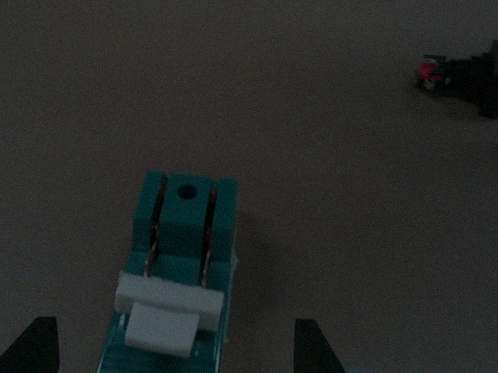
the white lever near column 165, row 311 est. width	2.4cm
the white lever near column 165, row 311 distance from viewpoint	13.7cm
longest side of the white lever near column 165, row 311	3.7cm
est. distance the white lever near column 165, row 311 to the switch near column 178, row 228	3.5cm
